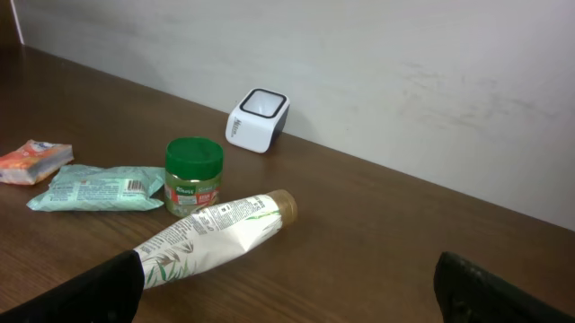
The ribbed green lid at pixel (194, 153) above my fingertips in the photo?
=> Yes
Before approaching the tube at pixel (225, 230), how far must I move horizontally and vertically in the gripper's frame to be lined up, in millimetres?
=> 63 mm left; 121 mm down
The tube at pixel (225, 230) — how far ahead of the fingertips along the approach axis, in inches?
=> About 6.8 in
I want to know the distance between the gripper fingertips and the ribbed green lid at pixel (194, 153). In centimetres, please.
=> About 26.3 cm
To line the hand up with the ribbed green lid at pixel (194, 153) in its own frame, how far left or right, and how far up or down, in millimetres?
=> 105 mm left; 60 mm down
